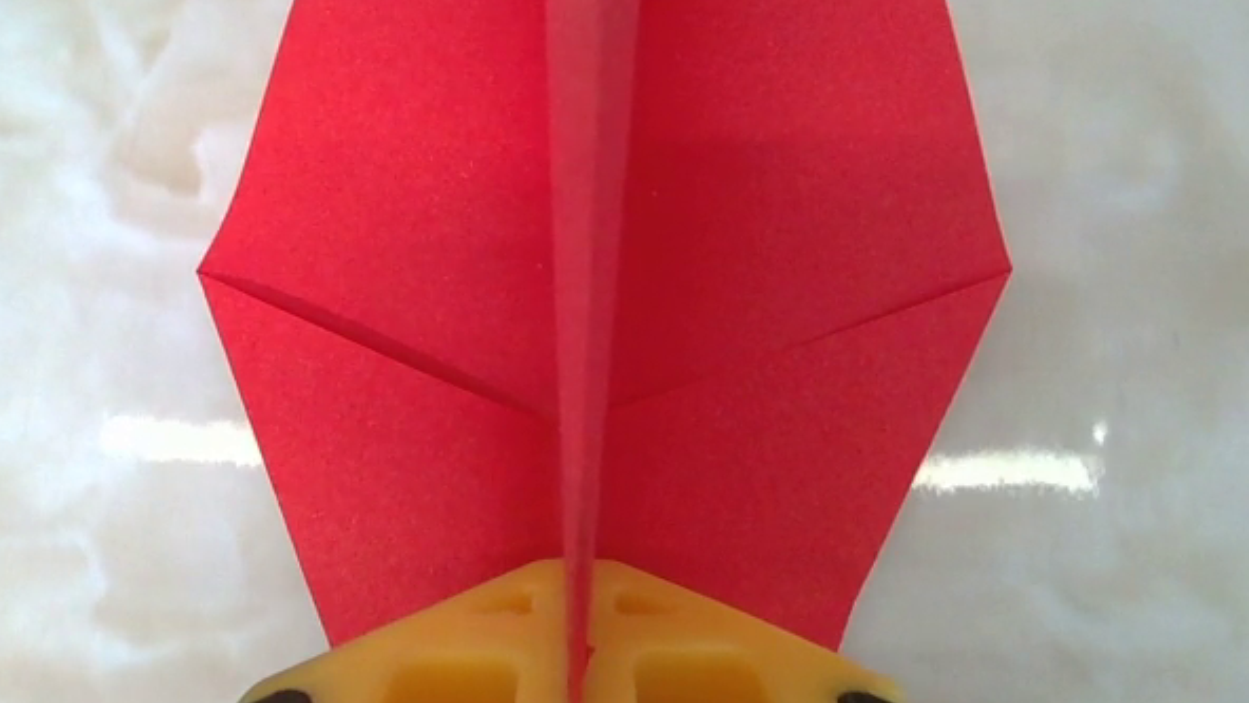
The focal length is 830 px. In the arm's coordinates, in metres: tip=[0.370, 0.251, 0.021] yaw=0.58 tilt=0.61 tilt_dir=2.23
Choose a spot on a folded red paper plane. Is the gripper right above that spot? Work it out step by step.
Folded red paper plane: at (785, 197)
Where the gripper would land: (584, 585)
Gap right in the image ≈ 0.025 m
Gap up in the image ≈ 0.048 m
Image right, in the arm's axes = (cos(yaw), sin(yaw)) = (cos(0.58), sin(0.58)) = (0.836, 0.548)
Image up, in the arm's axes = (-sin(yaw), cos(yaw)) = (-0.548, 0.836)
Move = gap right × image right + gap up × image up = 0.025 × (0.836, 0.548) + 0.048 × (-0.548, 0.836) = (-0.005, 0.054) m
New position = tip + move = (0.370, 0.251) + (-0.005, 0.054) = (0.365, 0.305) m
Distance to move = √((-0.005)² + 0.054²) = 0.054 m
Lined up (within 0.02 m)? 0.054 ≥ 0.02, so no
